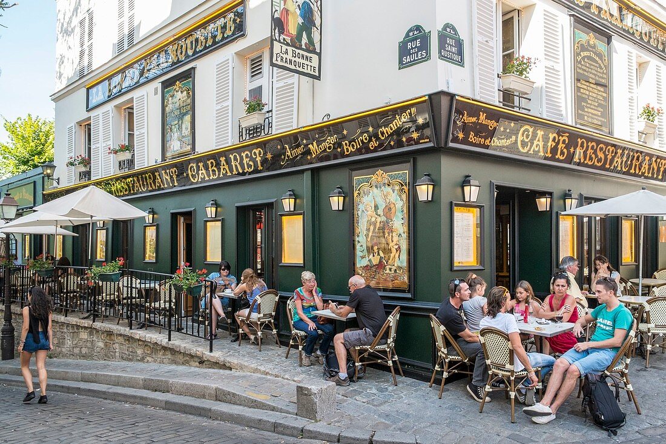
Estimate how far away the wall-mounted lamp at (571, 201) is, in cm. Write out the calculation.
Opposite edges: (568, 189), (568, 210)
Physical size ~ 38.2 cm
Apparent size = 210 - 189 = 21 px
Focal length ~ 490 px
Distance from the camera = focal length * physical size / apparent size = 490 * 38.2 / 21 = 891.3 cm
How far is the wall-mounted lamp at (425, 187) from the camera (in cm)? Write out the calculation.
Opposite edges: (425, 173), (425, 202)
Physical size ~ 39.8 cm
Apparent size = 202 - 173 = 29 px
Distance from the camera = focal length * physical size / apparent size = 490 * 39.8 / 29 = 672.5 cm
